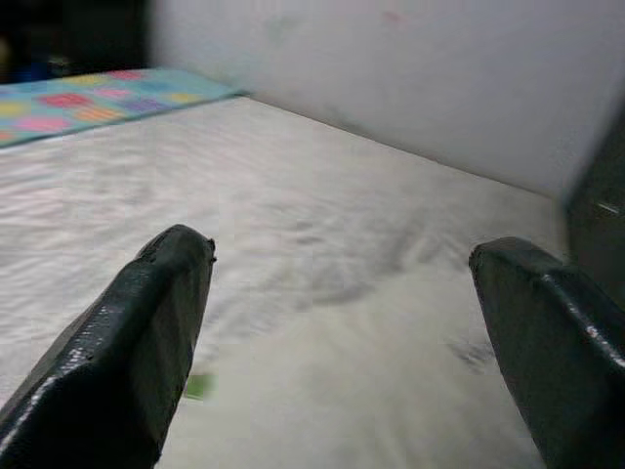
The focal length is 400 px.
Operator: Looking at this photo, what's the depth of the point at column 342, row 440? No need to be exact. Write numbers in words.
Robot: three hundred nine millimetres
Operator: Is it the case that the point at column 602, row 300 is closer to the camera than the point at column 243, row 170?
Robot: yes
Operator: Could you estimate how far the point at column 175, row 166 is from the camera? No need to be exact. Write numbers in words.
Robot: nine hundred eighty-four millimetres
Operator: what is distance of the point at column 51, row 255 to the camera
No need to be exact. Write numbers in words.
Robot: six hundred fifty-six millimetres
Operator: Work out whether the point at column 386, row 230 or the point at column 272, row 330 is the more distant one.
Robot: the point at column 386, row 230
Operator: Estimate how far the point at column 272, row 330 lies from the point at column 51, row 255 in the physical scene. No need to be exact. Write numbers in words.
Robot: four hundred forty-five millimetres
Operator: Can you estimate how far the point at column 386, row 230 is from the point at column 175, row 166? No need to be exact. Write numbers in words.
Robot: five hundred thirty-two millimetres
